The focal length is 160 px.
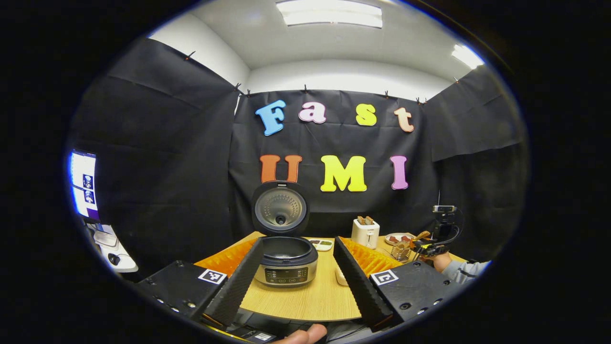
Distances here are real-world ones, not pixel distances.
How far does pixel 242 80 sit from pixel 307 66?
0.987m

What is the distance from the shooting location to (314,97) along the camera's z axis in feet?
3.855

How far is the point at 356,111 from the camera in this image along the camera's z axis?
44.67 inches

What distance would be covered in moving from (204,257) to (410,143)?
6.231 ft

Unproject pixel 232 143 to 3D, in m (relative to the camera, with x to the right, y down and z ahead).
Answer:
(-0.579, -0.275, 1.093)

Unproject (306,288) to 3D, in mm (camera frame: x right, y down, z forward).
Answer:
(6, 425, 358)

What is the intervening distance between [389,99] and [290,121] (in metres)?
1.005

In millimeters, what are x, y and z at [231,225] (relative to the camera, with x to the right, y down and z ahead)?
(-580, 465, 1044)

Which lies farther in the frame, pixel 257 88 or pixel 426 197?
pixel 257 88

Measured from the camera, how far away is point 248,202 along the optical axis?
1.062m

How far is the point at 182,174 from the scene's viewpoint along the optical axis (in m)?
0.695

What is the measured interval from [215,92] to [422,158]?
5.900 ft

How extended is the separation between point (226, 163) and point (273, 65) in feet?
6.390

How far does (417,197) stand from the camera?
3.275 ft

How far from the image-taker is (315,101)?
1171 mm

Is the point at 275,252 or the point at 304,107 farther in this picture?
the point at 304,107

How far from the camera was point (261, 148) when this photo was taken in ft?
3.711

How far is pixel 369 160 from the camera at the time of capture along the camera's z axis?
3.563 feet

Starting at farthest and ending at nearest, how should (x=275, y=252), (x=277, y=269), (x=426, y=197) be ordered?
(x=426, y=197) → (x=275, y=252) → (x=277, y=269)

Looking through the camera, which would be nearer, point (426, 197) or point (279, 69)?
point (426, 197)

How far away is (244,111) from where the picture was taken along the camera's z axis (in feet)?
3.751

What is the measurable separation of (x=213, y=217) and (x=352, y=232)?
0.940 metres

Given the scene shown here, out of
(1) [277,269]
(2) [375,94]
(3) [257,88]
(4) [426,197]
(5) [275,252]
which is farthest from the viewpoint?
(3) [257,88]
